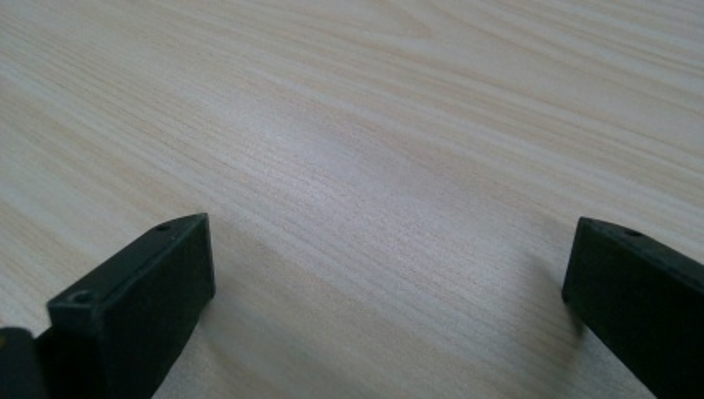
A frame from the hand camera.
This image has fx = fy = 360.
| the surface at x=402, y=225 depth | 0.108 meters |
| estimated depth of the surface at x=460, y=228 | 0.108 meters |
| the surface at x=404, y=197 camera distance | 0.112 meters |
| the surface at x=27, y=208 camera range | 0.111 meters |
